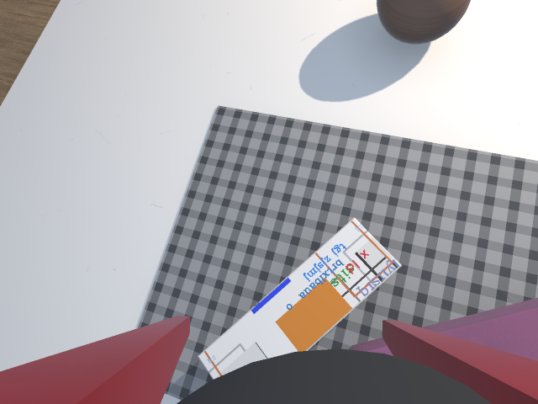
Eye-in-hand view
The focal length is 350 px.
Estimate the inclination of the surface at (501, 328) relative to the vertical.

~90 deg

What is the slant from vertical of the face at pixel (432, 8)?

~28 deg

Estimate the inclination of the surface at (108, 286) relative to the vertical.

~90 deg

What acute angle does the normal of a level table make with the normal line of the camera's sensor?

~20 deg

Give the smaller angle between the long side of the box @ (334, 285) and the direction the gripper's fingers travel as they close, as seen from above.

~41 deg

